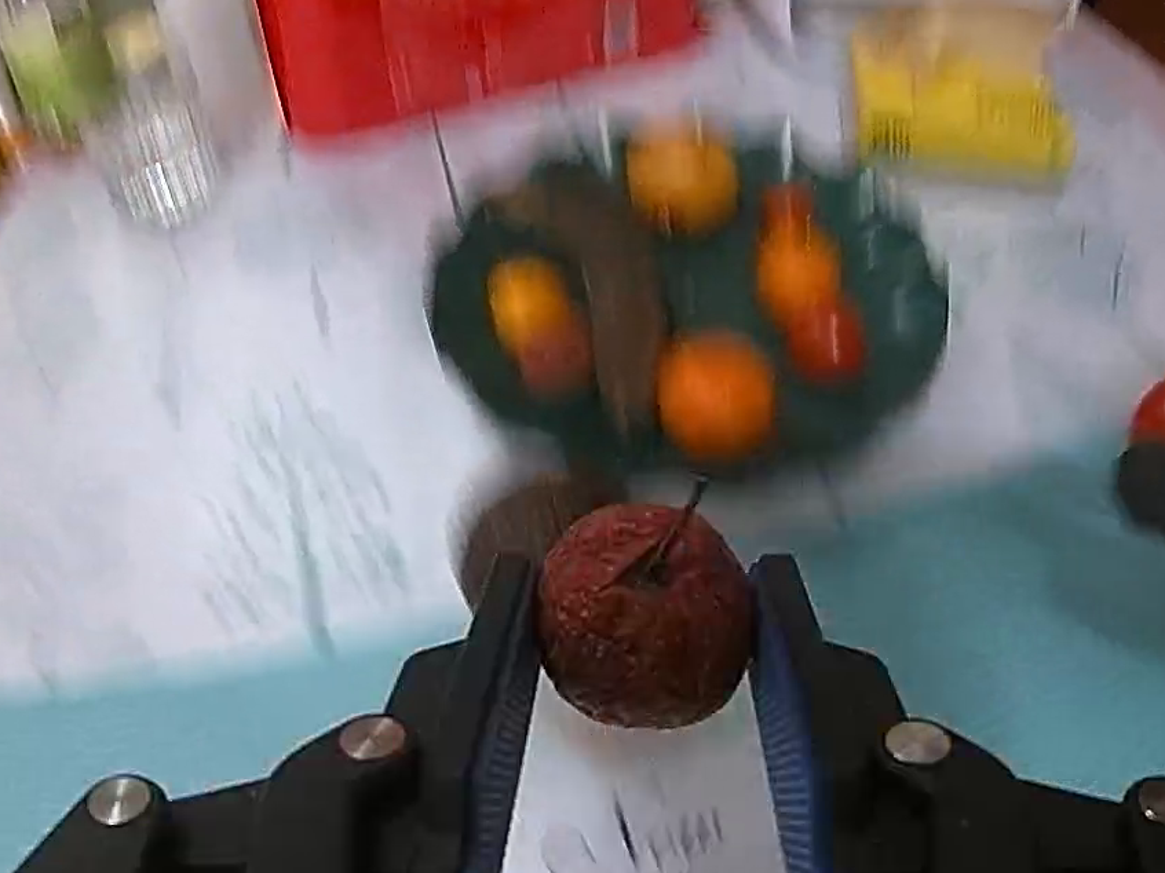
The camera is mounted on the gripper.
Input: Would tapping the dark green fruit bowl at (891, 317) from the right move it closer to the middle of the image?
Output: Yes
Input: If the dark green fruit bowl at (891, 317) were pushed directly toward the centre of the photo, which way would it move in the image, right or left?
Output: Left
